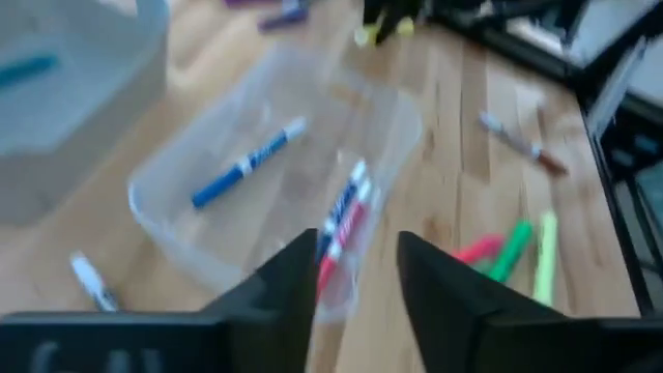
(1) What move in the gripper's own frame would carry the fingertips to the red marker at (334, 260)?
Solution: Left 1.1 centimetres, then down 8.8 centimetres, then forward 13.5 centimetres
